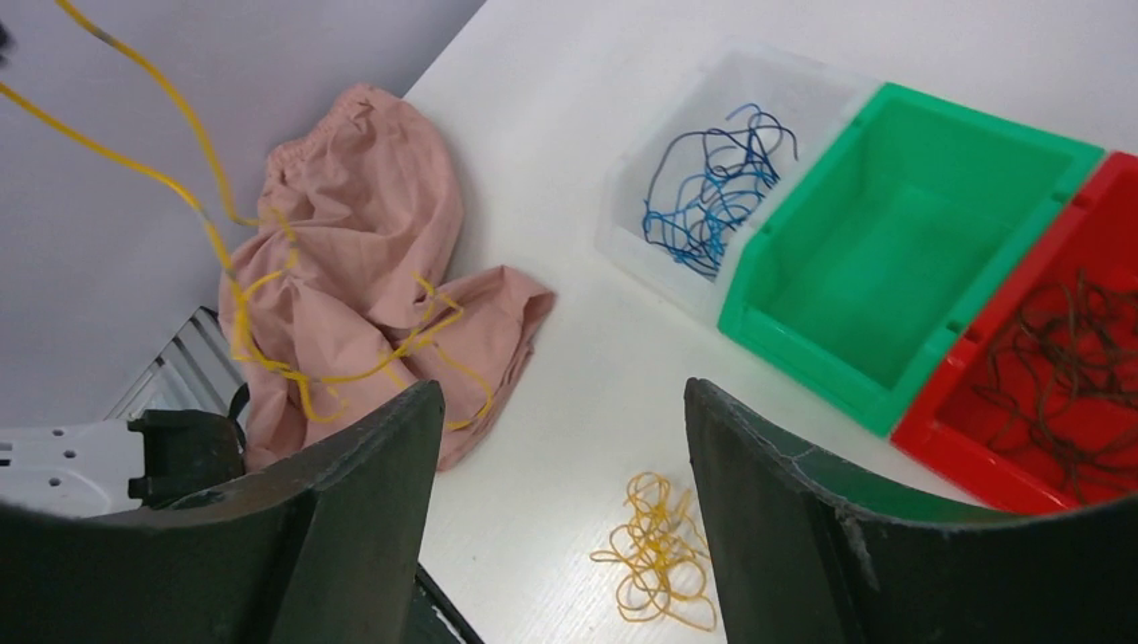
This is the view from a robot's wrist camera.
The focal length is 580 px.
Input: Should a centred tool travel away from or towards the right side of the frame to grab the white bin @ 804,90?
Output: Towards
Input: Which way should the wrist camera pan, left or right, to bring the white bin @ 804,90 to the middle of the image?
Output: Right
